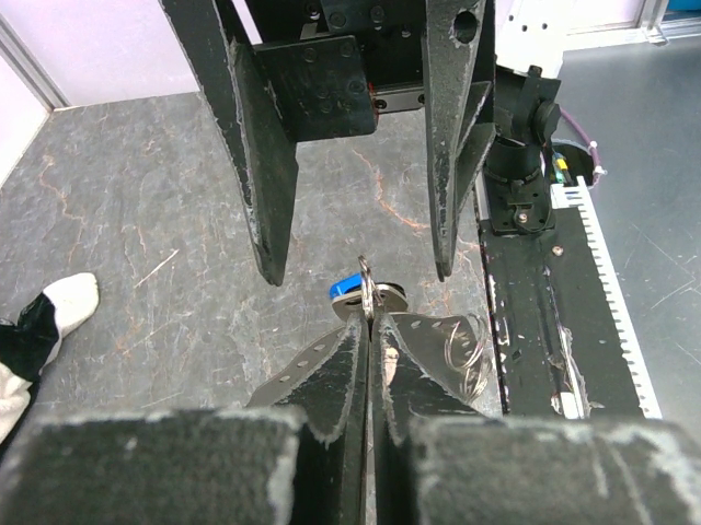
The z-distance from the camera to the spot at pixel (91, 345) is 21 inches.
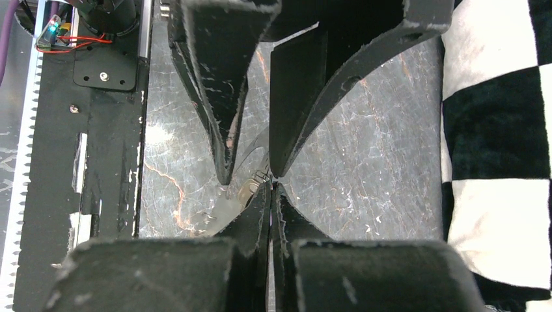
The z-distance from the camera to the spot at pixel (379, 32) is 3 inches.
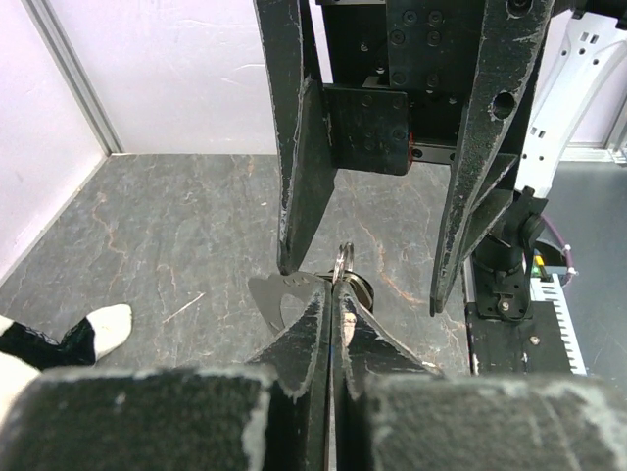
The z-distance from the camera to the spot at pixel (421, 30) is 6 inches.
